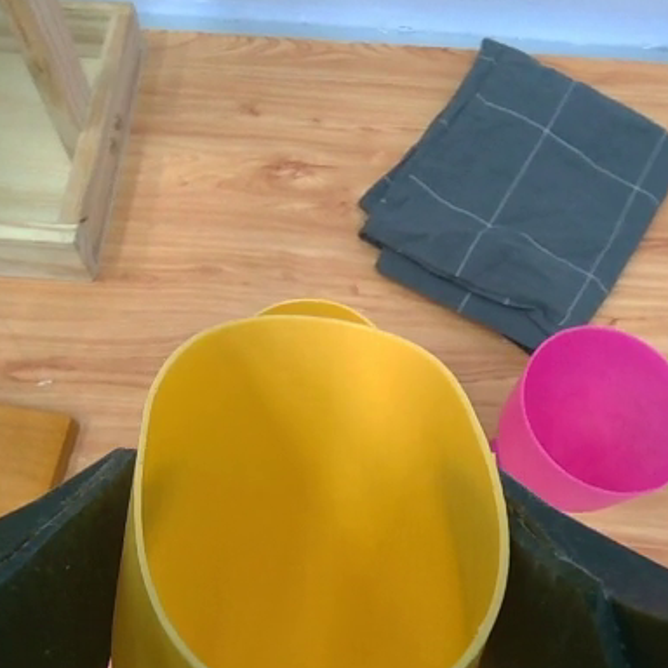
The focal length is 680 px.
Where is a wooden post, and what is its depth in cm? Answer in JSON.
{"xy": [40, 47], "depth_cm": 43.2}
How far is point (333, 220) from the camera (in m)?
0.545
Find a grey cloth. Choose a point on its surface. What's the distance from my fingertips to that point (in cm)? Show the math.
Where the fingertips would meet: at (297, 472), depth ≈ 14.9 cm
Grey cloth: at (524, 200), depth ≈ 52.5 cm
Ahead = object depth − fingertip depth = 52.5 − 14.9 = 37.6 cm
Right of the fingertips ≈ 16.0 cm
Down from the fingertips ≈ -16.1 cm
Distance = √(ahead² + right² + down²) = √(37.6² + 16.0² + (-16.1)²) = 43.9 cm
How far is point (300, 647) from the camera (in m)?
0.173
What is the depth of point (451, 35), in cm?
63.7
